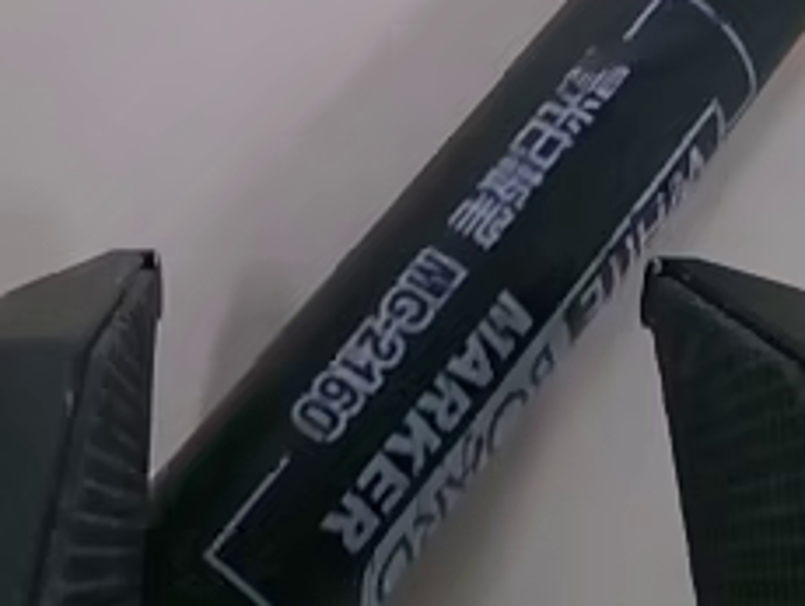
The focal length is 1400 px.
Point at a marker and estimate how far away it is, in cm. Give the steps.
Position in the image: (323, 474)
Edge pixels: (396, 199), (575, 340)
Size in the image = √((575 - 396)² + (340 - 199)²) = 228 px
True size ≈ 1.8 cm
Distance = focal length · true size / size in the image = 1400 · 1.8 / 228 = 11.1 cm
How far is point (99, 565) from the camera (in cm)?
7.4
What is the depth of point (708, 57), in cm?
12.2
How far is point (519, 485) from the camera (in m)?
0.107
